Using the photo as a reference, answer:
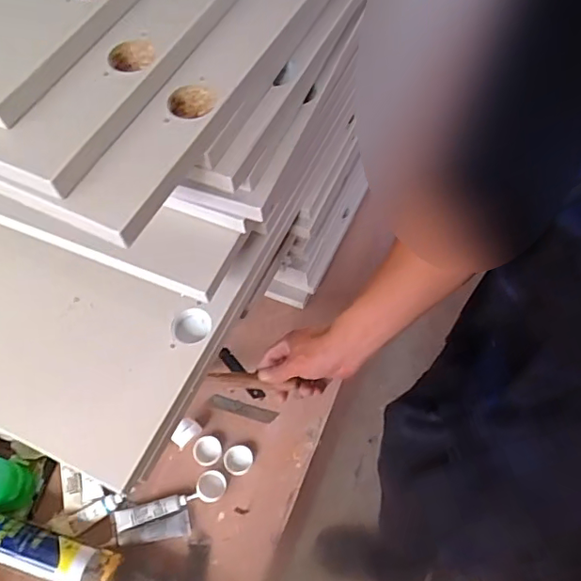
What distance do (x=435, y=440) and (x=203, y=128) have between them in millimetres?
389

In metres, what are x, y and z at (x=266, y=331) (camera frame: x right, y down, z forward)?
(-0.036, 0.062, 0.819)

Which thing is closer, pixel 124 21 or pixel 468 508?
pixel 124 21

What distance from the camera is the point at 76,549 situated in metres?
0.65

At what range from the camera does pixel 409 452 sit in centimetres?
62.3

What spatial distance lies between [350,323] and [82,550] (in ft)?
1.39

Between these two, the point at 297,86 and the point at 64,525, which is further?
the point at 64,525

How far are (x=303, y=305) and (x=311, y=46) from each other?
428mm

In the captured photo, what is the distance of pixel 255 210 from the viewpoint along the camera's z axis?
0.43 m

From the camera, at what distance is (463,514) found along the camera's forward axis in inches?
20.10

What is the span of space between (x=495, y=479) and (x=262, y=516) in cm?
34.1

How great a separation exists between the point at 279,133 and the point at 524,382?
269 mm

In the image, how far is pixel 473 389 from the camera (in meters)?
0.48

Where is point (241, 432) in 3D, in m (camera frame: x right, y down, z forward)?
(-0.068, 0.196, 0.743)

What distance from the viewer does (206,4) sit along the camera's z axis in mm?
416

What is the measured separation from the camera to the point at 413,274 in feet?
1.81

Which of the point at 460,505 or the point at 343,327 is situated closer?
the point at 460,505

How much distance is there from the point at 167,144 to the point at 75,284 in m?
0.20

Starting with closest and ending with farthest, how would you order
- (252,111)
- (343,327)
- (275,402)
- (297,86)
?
(252,111)
(297,86)
(343,327)
(275,402)

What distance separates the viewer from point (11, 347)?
0.52m

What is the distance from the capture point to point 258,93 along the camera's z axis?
0.42 metres

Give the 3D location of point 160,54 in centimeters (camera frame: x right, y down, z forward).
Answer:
(-9.4, -17.2, 39.2)

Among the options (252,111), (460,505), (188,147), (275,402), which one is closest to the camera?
(188,147)
